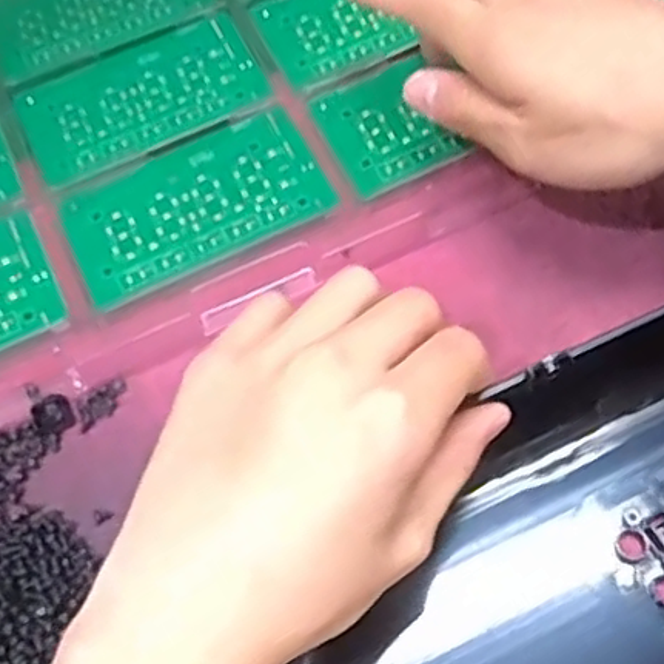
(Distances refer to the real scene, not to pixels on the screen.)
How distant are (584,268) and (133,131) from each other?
20.3cm

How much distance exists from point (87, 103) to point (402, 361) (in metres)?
0.229

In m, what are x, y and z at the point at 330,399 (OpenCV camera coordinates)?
(0.000, 0.018, 0.230)

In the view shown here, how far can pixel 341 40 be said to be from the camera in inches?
16.20

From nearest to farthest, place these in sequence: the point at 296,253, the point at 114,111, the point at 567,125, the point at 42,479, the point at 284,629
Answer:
1. the point at 284,629
2. the point at 567,125
3. the point at 42,479
4. the point at 296,253
5. the point at 114,111

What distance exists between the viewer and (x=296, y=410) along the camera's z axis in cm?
23.3

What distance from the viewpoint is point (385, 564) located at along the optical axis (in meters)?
0.245

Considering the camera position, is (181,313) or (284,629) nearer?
(284,629)

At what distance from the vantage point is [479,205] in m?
0.369

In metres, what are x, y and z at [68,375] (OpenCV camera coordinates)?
(-0.100, 0.016, 0.342)

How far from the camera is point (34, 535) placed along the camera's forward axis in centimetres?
31.6

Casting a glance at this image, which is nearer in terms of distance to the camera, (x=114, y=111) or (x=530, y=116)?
(x=530, y=116)

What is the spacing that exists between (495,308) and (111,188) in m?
0.168

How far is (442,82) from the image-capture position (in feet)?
1.095

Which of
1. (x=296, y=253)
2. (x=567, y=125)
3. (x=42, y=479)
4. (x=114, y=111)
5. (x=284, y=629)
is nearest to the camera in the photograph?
(x=284, y=629)

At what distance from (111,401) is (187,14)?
0.197 m

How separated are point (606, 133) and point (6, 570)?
250 millimetres

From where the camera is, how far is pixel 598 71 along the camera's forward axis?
289 mm

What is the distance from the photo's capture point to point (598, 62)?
0.290 m

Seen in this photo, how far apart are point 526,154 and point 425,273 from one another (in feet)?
0.231

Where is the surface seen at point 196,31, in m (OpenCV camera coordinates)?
(-0.064, -0.141, 0.417)

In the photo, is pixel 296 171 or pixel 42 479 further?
pixel 296 171

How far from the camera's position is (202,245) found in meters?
0.360
